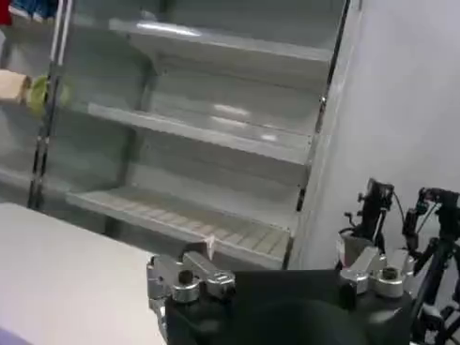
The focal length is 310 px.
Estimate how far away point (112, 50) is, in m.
1.281
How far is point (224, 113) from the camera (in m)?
1.477
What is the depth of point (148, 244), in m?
1.519
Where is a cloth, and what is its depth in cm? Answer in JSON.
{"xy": [5, 84], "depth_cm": 128.3}
